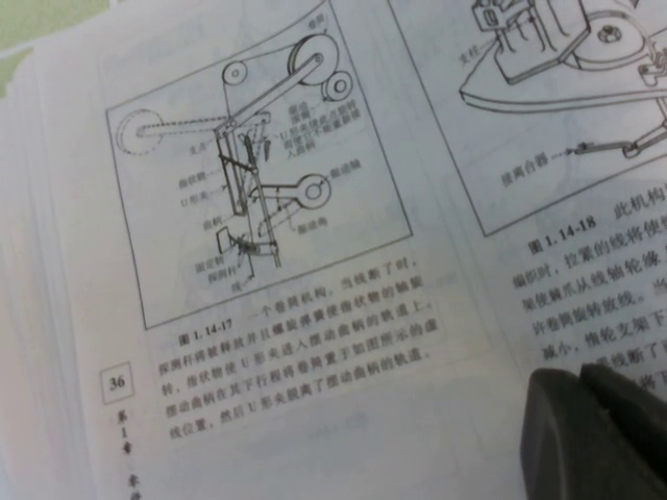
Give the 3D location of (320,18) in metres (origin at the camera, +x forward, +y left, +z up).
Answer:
(0.161, 0.002, 0.061)

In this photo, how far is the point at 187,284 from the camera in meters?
0.160

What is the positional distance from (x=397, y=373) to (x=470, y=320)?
0.020m

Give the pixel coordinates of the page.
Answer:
(314, 314)

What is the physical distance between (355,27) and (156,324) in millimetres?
90

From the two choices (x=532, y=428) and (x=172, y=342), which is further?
(x=172, y=342)

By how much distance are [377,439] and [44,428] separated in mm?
94

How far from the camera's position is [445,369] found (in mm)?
127

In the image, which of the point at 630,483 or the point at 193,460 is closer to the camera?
the point at 630,483

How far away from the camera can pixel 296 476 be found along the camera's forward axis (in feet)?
0.455

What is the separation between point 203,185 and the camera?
165mm

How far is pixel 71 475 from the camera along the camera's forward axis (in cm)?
16.3

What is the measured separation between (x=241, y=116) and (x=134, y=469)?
0.093 meters

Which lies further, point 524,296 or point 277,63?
point 277,63

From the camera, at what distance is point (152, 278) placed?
0.165 m

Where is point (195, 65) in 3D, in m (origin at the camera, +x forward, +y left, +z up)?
(0.176, 0.037, 0.054)

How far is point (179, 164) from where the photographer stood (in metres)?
0.170

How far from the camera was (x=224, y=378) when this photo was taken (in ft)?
0.494
